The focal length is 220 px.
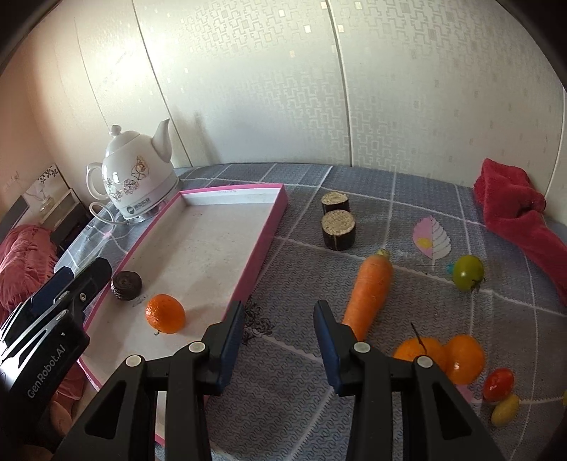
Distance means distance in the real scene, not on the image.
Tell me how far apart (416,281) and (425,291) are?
0.013m

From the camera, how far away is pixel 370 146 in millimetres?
292

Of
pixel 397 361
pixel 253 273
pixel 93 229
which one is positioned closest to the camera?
pixel 397 361

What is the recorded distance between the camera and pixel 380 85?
21.2cm

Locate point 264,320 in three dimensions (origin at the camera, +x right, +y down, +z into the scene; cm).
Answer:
(-1.3, 6.2, 18.1)

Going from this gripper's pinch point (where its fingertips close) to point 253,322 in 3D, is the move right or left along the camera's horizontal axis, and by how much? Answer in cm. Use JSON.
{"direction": "left", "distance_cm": 2.3}

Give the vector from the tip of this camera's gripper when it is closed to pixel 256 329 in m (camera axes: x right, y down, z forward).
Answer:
(-0.020, 0.033, 0.047)

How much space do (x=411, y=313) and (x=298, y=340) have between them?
0.319 feet

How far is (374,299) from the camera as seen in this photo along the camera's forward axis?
0.147 meters

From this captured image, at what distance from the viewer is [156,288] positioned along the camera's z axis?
0.760 ft

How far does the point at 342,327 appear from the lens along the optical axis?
9.1 centimetres

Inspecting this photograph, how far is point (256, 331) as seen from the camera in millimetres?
175

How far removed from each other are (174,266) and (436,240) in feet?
1.011

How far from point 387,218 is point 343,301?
4.72 inches

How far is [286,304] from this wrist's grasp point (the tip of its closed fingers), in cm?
6.0

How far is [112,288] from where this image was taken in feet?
0.672

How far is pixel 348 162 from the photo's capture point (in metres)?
0.331

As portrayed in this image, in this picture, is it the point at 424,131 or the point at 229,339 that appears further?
the point at 424,131

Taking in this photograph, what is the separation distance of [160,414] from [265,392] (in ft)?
0.339

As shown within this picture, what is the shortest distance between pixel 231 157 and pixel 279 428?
1.508ft

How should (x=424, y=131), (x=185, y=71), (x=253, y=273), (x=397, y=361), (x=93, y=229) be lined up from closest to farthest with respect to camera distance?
(x=397, y=361) → (x=253, y=273) → (x=424, y=131) → (x=185, y=71) → (x=93, y=229)

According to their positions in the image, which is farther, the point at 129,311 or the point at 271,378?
the point at 129,311

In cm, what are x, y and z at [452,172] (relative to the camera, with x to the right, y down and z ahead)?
(26.9, -11.6, 24.3)

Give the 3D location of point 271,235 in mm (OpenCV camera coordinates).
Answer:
(-8, -13, 239)

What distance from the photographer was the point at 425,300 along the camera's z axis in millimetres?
154

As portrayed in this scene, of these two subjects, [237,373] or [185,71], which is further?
[185,71]

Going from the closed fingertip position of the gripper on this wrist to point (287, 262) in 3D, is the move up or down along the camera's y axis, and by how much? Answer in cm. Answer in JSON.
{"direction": "up", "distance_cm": 2.2}
